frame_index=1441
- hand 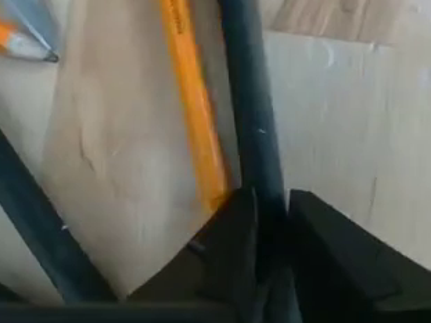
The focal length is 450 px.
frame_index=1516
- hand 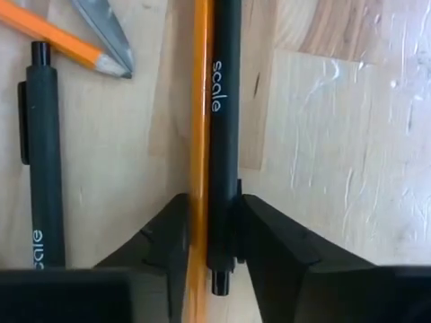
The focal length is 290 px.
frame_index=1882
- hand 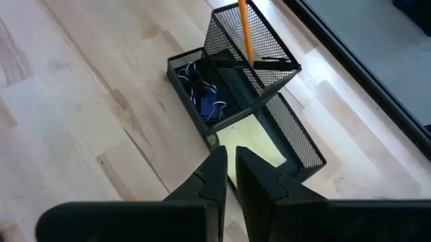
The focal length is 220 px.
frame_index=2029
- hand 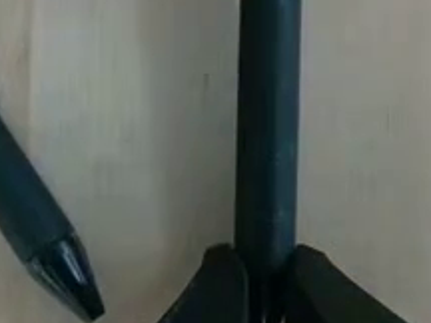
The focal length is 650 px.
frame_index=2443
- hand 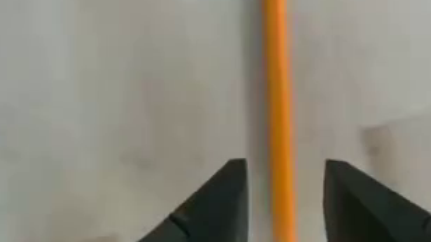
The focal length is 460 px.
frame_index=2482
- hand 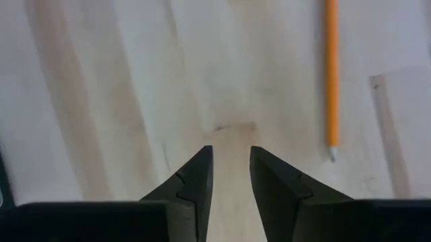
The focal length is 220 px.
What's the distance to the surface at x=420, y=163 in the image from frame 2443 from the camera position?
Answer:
154 mm.
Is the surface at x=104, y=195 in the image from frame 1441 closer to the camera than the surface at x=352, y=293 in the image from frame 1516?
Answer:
No.
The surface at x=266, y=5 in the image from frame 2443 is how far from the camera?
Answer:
148 mm.
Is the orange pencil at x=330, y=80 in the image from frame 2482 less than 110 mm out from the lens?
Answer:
No.
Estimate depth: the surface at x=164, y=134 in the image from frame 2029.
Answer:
97 mm.
